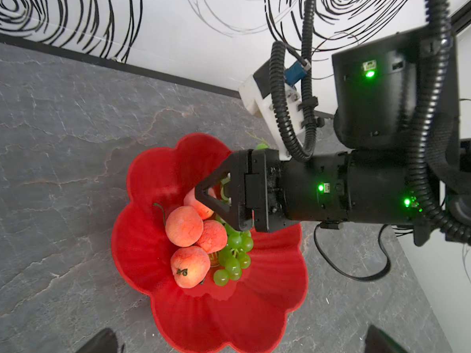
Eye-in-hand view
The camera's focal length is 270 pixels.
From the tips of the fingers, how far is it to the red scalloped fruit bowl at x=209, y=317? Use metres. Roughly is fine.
0.22 m
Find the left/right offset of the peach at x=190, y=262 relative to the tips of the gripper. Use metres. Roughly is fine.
0.05 m to the left
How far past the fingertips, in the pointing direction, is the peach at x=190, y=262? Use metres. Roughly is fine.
0.16 m
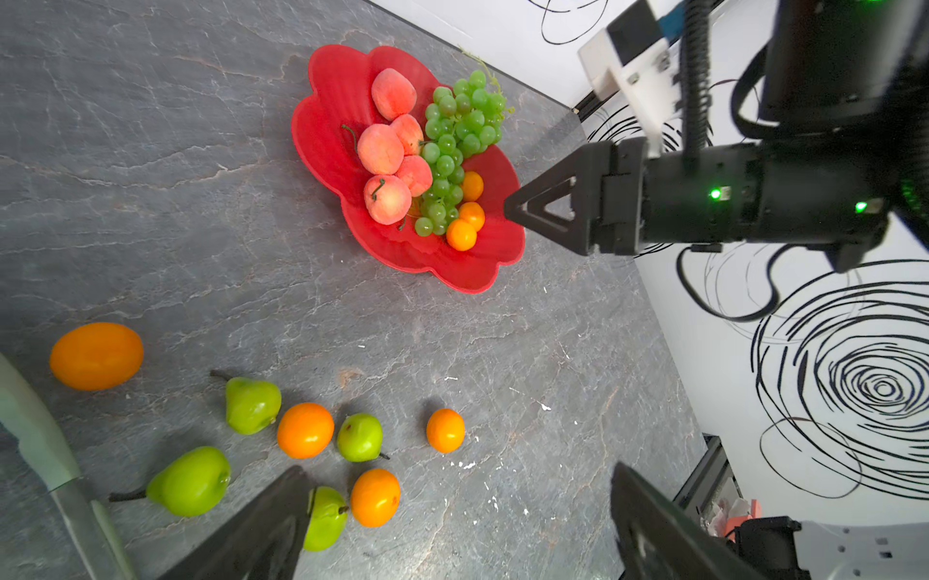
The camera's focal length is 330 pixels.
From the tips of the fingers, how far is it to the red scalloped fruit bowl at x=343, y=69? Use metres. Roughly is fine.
0.33 m
